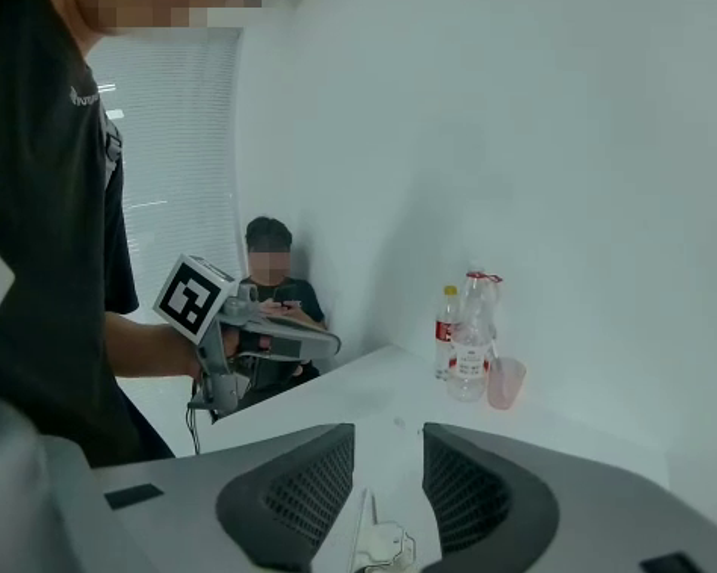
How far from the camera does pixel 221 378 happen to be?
8.35 inches

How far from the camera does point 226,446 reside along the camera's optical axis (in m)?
0.375

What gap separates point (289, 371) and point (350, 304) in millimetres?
639

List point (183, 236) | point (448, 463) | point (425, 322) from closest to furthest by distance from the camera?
point (448, 463) < point (425, 322) < point (183, 236)

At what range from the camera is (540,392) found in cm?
35.3

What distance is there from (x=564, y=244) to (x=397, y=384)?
0.476 metres

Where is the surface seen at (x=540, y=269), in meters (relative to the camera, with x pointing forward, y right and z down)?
(0.337, 0.325, -0.039)

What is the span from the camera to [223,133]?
0.982 metres

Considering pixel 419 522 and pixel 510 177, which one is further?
pixel 510 177

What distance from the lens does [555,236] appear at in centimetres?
30.6

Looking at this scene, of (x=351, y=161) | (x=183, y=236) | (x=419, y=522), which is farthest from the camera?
(x=183, y=236)

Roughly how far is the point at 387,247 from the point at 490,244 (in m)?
0.308

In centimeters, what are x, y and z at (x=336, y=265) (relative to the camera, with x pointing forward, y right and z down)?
(92.9, -8.9, -8.6)

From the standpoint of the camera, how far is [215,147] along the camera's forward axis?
3.227 feet

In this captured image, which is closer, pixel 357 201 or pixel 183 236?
pixel 357 201

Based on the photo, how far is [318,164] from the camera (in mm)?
889

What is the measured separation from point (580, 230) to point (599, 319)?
0.156 meters

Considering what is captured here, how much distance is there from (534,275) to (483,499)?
1.376 feet

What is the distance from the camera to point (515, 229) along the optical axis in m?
0.365

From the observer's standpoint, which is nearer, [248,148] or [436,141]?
[436,141]

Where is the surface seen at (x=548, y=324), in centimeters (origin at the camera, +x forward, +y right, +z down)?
(33.5, 35.2, 6.3)

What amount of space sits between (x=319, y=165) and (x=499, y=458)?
1.010 metres

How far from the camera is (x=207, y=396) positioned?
21.5 centimetres
